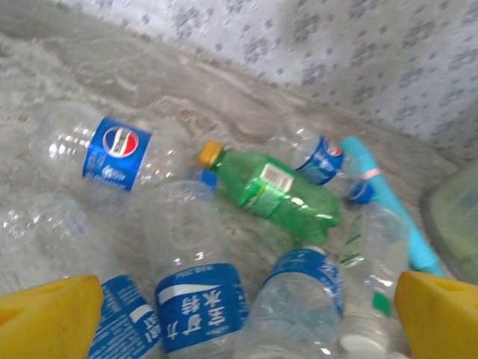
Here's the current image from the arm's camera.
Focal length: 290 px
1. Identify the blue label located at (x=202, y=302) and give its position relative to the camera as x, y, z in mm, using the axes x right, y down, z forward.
(-26, 79, 189)
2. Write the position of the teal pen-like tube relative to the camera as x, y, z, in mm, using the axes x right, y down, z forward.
(230, 101, 369)
